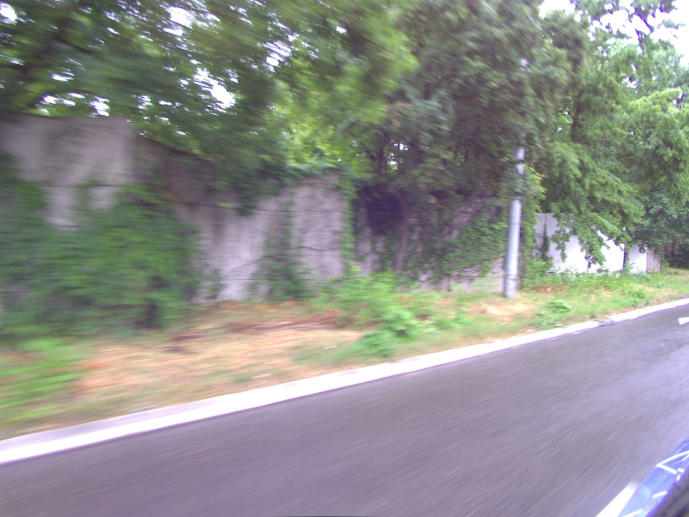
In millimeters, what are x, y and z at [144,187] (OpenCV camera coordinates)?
(-3339, -1146, 6980)

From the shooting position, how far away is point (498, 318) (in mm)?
8810

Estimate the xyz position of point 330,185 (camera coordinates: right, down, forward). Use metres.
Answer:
(-0.33, -1.59, 9.61)

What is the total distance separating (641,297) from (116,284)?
48.4ft

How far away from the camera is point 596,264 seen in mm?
19393

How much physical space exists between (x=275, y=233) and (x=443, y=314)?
402 cm

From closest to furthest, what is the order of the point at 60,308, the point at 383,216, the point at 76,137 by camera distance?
1. the point at 60,308
2. the point at 76,137
3. the point at 383,216

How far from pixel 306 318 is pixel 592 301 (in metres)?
9.24

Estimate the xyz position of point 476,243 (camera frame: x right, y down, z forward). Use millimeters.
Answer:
(4004, -444, 13156)

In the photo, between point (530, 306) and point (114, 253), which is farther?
point (530, 306)

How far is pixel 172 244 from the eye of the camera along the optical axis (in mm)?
6932

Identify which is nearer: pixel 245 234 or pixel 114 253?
pixel 114 253

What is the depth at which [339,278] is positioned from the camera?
9.52 meters

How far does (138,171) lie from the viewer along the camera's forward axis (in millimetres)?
6822

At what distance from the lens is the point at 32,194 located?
5.97m

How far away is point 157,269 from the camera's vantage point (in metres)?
6.53

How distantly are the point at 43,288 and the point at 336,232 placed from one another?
5728mm

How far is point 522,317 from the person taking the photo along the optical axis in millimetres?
9172

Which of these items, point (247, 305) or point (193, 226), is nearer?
point (193, 226)

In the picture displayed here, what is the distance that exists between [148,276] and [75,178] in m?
1.73

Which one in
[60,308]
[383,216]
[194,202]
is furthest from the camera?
[383,216]

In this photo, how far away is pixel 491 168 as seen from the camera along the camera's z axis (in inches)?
466

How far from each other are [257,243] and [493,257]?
7572 millimetres
